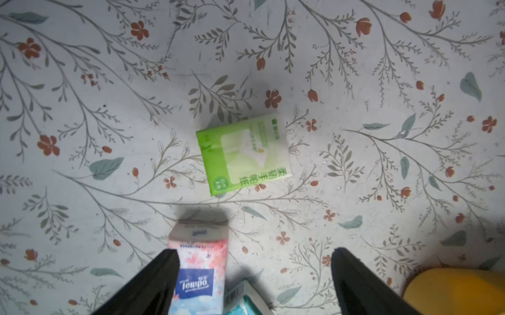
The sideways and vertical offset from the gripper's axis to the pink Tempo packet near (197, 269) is 5 cm to the left and 6 cm down.
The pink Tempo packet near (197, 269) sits 9 cm from the gripper's fingertips.
